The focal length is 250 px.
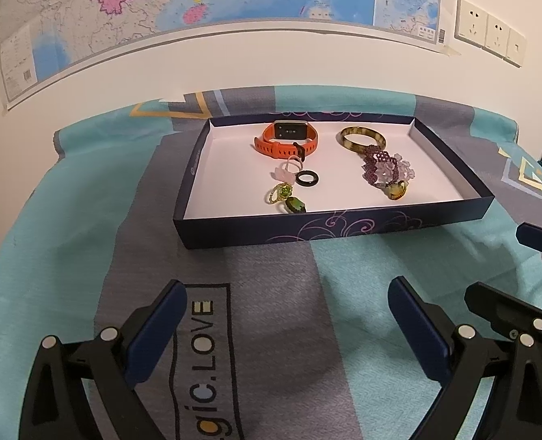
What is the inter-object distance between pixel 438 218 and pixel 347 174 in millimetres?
107

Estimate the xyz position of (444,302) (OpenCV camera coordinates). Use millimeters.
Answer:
(127, 63, 145)

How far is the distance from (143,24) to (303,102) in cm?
29.5

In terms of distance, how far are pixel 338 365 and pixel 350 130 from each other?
0.953ft

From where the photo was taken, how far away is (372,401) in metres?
0.107

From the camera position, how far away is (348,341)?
0.449ft

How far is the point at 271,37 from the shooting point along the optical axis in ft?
0.995

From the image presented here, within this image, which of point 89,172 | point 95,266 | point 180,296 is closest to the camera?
point 180,296

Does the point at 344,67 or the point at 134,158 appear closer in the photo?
the point at 134,158

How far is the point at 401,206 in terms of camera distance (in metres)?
0.174

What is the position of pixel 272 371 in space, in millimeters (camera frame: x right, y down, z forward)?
(-1, 88, 127)

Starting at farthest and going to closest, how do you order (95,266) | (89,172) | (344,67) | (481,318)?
(344,67) → (89,172) → (95,266) → (481,318)

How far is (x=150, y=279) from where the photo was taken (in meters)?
0.172

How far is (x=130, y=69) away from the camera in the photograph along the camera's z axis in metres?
0.309

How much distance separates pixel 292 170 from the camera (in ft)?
0.846

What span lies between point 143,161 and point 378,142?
1.025ft

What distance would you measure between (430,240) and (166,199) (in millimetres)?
251

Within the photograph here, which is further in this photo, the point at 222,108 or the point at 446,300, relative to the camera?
the point at 222,108

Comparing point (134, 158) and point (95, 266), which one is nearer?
point (95, 266)

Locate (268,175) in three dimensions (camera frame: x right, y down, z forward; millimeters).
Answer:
(-3, -45, 253)

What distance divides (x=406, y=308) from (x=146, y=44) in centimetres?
44.7

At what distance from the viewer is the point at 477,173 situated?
0.832ft

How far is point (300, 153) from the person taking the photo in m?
0.263
